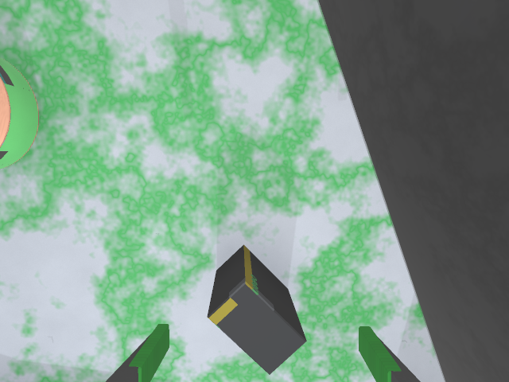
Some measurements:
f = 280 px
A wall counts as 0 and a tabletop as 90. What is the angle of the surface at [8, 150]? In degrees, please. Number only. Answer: 0
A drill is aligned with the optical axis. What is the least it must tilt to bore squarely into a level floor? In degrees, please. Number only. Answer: 8
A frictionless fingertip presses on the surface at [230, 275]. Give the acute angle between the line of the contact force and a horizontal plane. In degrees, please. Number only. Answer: 0
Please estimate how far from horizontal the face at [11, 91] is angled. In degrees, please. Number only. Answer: 90
